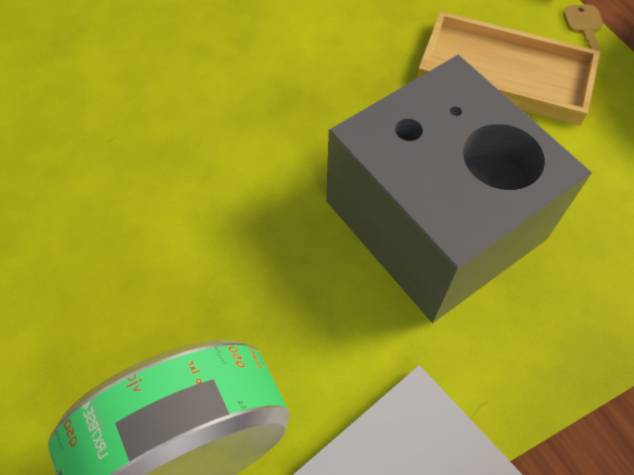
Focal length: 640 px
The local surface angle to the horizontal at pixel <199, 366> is 28 degrees.
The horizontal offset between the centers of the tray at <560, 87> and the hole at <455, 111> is 0.097 m.
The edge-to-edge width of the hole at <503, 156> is 0.036 m.
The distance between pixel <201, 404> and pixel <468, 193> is 0.142 m.
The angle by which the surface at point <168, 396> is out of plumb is 82 degrees.
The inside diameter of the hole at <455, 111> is 0.006 m.
